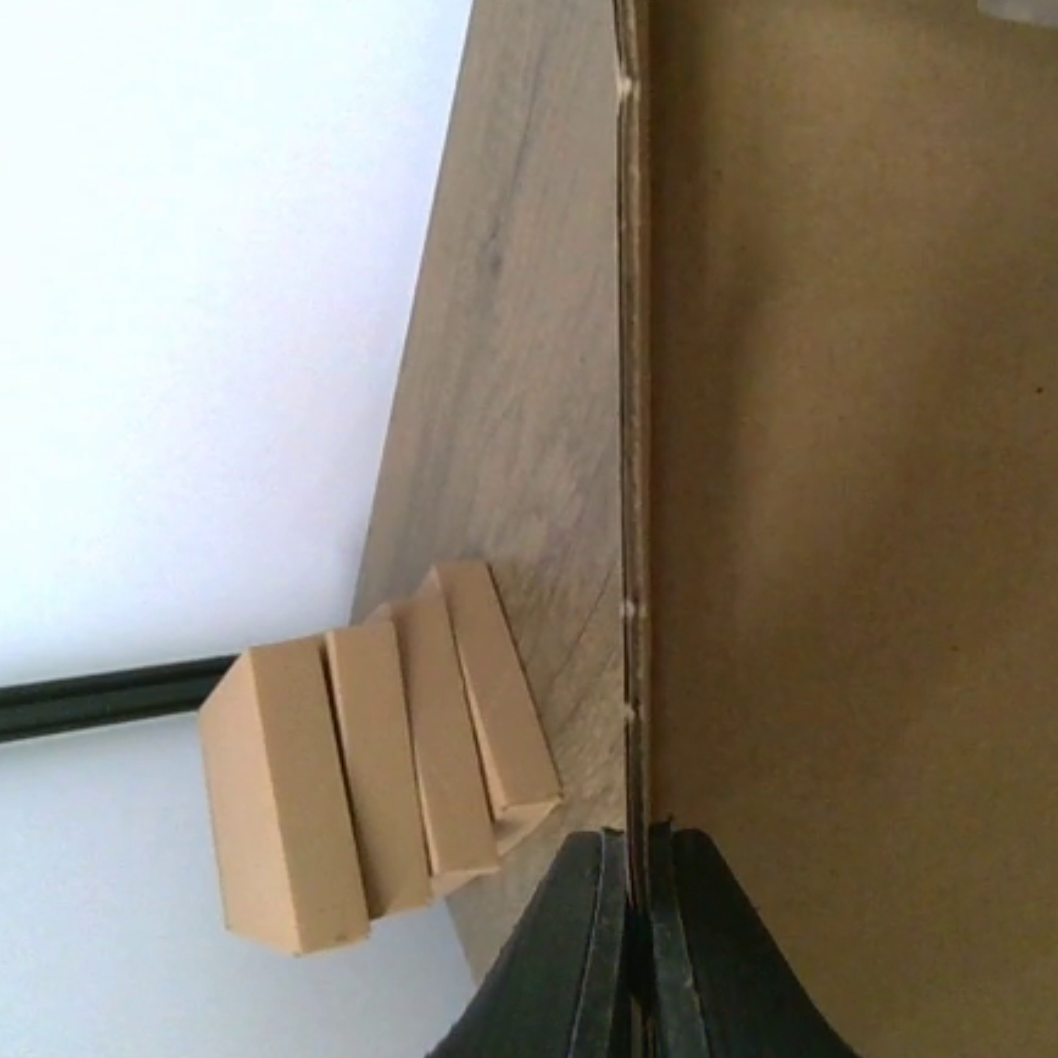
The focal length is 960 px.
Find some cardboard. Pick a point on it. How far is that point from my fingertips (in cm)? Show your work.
Where the fingertips would meet: pixel (640, 885), depth ≈ 9.5 cm
Cardboard: pixel (291, 883), depth ≈ 39.5 cm
Ahead = object depth - fingertip depth = 39.5 - 9.5 = 30.0 cm
Right of the fingertips ≈ -14.3 cm
Down from the fingertips ≈ 10.9 cm
Distance = √(ahead² + right² + down²) = √(30.0² + (-14.3)² + 10.9²) = 35.0 cm
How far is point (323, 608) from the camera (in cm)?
77.3
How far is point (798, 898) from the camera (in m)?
0.104
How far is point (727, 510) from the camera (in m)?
0.101
